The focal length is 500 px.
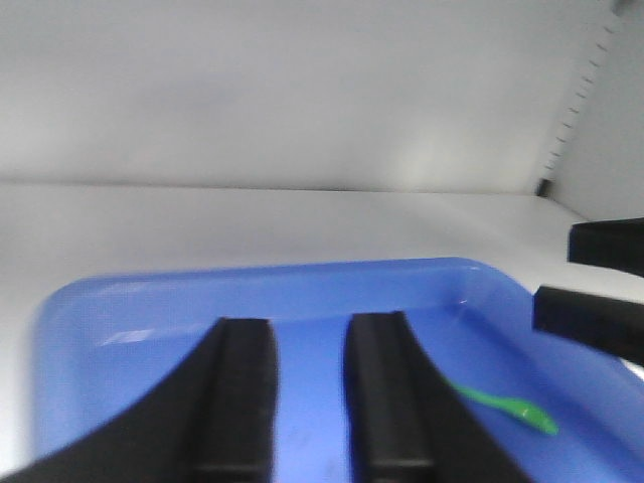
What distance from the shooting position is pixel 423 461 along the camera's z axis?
0.066 meters

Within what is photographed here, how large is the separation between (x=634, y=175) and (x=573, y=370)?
365 mm

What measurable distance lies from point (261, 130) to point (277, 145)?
2.4 centimetres

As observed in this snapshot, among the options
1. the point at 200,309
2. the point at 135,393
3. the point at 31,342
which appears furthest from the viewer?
the point at 200,309

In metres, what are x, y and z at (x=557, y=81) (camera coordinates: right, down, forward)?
(0.298, -0.169, 0.598)

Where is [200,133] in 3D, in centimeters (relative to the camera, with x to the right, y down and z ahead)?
(-9.9, -8.0, 45.2)

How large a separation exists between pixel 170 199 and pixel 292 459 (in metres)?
0.273

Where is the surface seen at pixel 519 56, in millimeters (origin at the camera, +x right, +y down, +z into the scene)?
(235, -184, 555)

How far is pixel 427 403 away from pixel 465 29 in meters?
0.506

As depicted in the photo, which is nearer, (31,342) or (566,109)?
(31,342)

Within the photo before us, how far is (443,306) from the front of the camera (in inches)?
14.81

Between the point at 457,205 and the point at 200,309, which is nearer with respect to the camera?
the point at 200,309

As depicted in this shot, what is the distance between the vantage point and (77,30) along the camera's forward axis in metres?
0.373

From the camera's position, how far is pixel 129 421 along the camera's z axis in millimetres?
70

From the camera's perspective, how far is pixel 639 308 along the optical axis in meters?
0.211

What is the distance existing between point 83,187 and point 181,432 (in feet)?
1.332

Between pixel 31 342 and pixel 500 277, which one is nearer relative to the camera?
pixel 31 342

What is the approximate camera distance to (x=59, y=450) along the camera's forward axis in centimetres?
6.4

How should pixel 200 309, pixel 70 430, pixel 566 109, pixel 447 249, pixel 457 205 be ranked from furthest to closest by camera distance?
pixel 566 109 > pixel 457 205 > pixel 447 249 > pixel 200 309 > pixel 70 430

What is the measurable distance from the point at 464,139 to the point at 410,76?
11.9cm

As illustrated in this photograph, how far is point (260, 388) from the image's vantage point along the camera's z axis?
0.081m

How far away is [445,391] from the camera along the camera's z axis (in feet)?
0.265

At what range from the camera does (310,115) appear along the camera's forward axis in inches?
19.19
